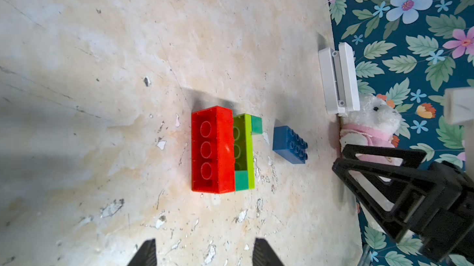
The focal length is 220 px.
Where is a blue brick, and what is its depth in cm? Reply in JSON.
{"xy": [289, 144], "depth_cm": 28.2}
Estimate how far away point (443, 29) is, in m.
0.55
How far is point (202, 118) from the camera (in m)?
0.18
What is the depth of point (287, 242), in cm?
29.1
